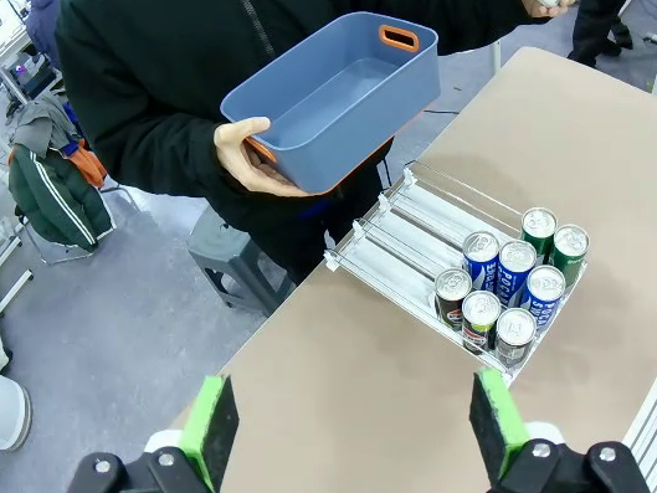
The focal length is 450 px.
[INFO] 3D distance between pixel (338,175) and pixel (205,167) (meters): 0.182
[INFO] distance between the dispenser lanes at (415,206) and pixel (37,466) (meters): 2.138
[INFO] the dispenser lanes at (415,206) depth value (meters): 0.815
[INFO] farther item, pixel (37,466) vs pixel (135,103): pixel (37,466)
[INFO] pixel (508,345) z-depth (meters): 0.534
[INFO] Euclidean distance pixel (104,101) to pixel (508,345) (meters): 0.683
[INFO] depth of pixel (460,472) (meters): 0.566
